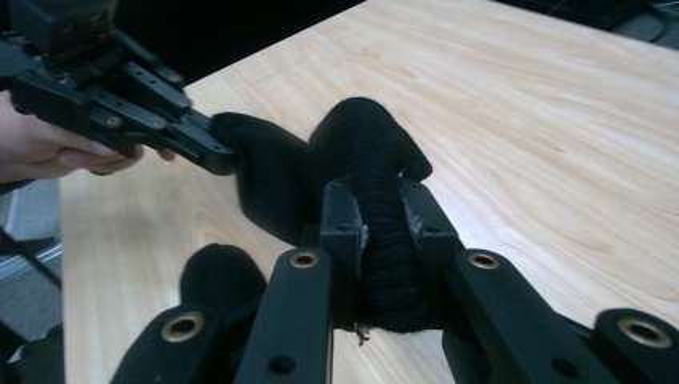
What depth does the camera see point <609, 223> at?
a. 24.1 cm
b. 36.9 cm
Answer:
a
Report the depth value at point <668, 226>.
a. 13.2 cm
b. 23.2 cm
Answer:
b
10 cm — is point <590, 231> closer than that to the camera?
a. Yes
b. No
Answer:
b
